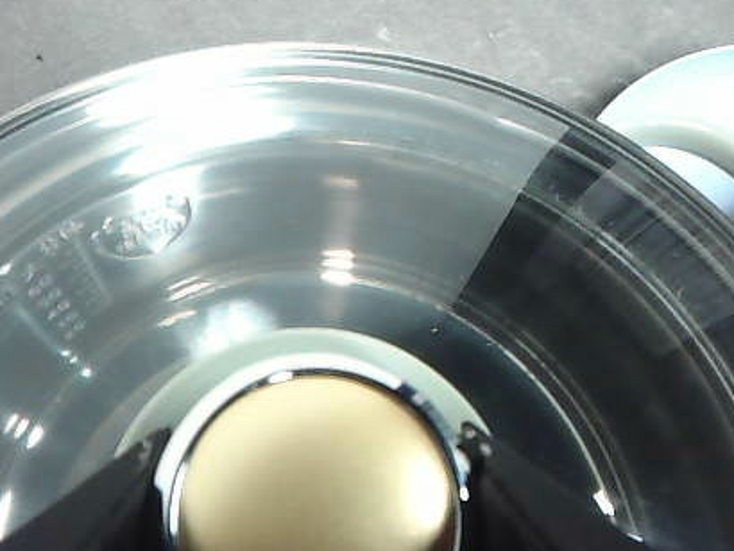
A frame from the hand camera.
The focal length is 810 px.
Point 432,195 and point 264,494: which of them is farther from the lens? point 432,195
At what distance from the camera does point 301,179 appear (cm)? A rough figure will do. 20
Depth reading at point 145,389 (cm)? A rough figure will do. 21
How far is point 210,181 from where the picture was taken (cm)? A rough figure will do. 20
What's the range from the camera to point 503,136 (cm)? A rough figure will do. 20
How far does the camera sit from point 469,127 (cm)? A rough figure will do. 20
